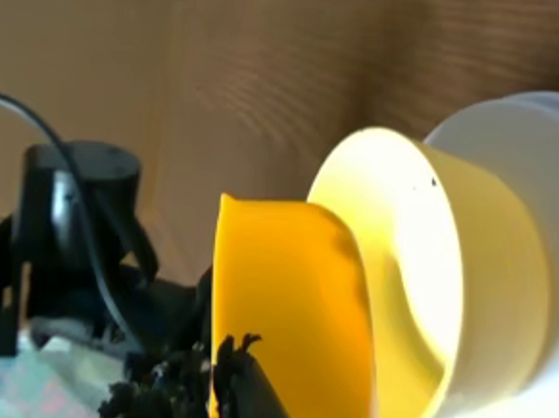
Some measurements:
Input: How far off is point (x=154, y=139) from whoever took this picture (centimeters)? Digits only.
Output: 98.6
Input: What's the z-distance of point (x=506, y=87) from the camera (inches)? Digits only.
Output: 12.0
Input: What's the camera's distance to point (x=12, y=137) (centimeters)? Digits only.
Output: 91.2
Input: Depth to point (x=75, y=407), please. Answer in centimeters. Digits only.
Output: 110.3
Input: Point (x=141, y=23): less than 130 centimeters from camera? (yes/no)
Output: yes
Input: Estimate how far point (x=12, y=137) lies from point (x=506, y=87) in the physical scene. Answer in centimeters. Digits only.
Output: 79.9
